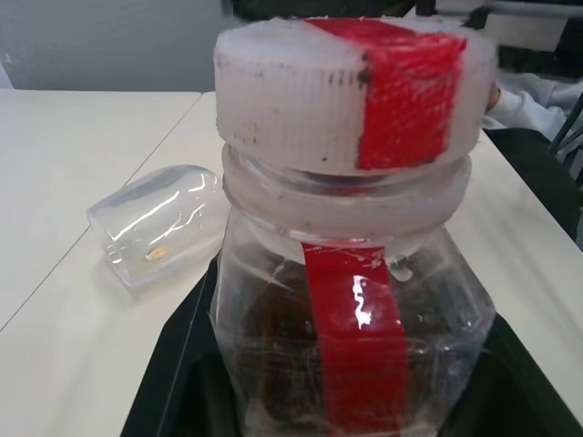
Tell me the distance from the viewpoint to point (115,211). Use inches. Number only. 9.2
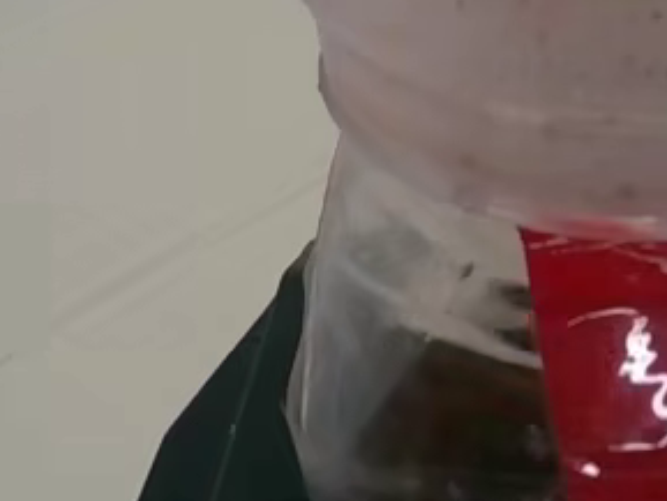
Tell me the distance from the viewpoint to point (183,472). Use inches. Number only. 2.7
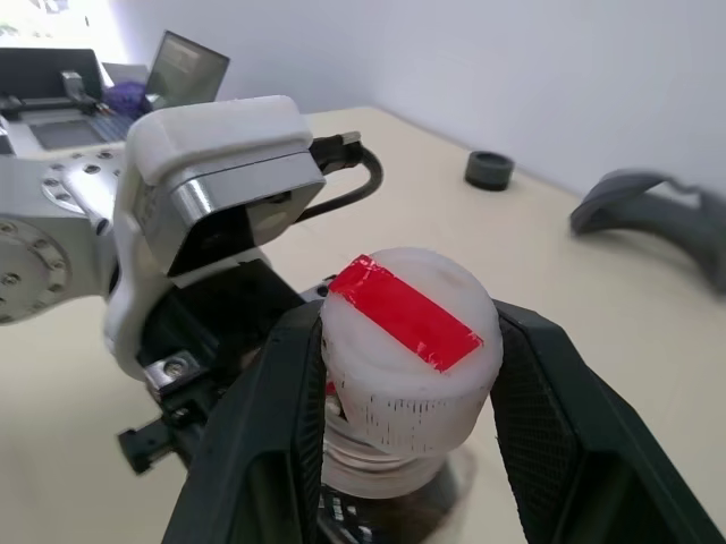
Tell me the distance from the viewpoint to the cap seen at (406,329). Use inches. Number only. 3.1
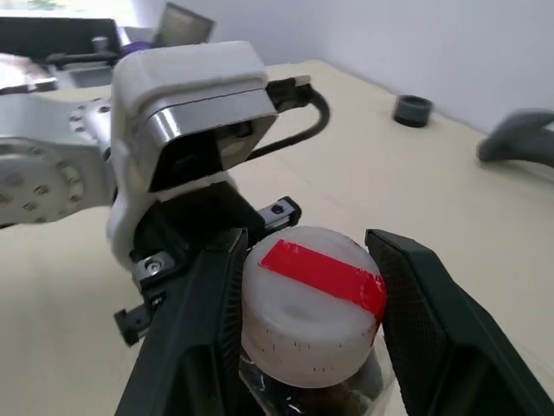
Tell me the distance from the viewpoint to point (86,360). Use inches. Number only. 9.0
